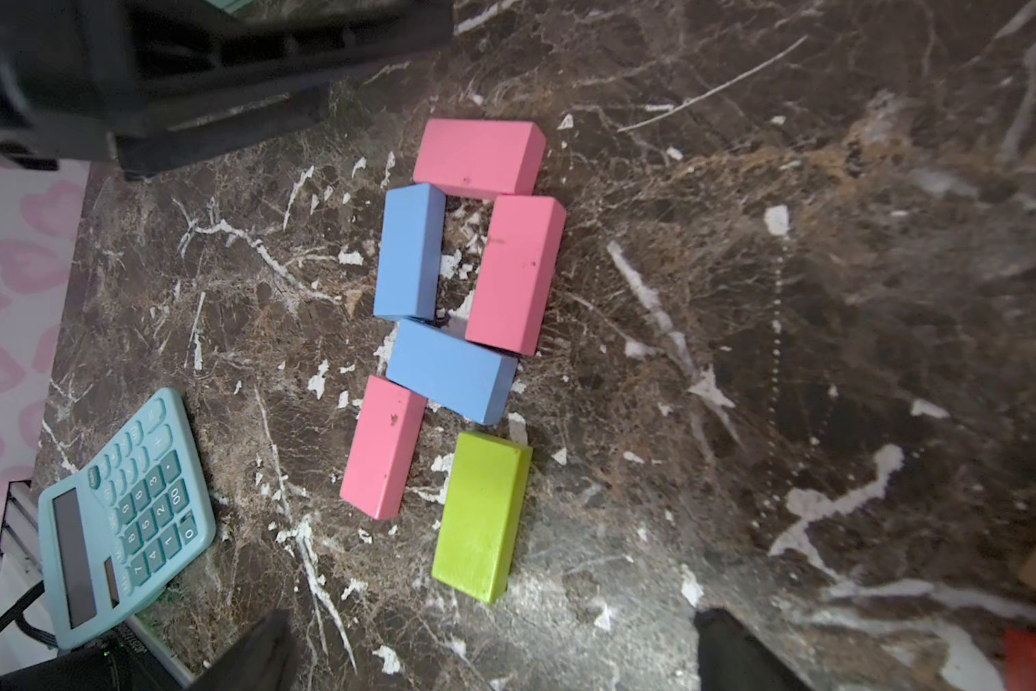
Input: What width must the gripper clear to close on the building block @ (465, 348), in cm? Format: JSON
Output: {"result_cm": 2.9}
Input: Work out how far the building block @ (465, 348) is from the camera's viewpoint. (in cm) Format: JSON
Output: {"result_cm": 20.1}
